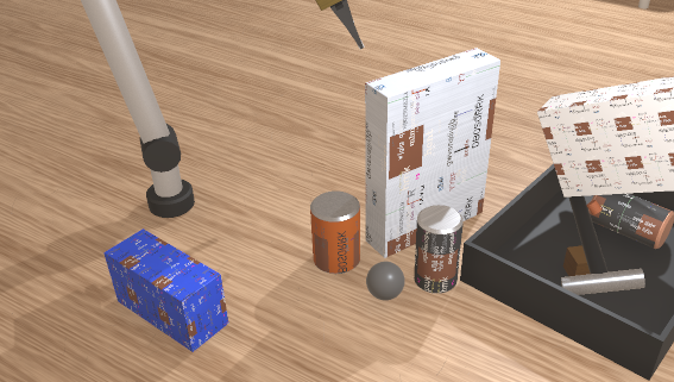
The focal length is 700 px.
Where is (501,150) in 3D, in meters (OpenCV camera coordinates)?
(0.322, -0.079, 1.355)

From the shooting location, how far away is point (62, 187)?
4.233 ft

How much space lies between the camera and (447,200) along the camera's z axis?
1.124 m

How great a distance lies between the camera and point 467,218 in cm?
117.9

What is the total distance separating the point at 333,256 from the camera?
1.055 metres

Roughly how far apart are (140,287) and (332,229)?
0.900ft

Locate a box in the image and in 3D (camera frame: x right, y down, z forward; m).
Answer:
[627, 138], at (0.433, -0.078, 1.019)

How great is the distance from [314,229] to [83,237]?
39.9cm

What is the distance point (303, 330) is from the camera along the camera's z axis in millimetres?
989

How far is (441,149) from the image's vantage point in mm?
1053

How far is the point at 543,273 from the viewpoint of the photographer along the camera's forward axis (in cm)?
106.3

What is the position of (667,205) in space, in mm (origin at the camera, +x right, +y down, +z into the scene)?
(580, 25, 1193)

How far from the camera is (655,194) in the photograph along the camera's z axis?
1.201 m

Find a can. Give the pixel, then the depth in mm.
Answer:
[335,232], 1028 mm

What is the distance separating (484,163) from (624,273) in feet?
0.953
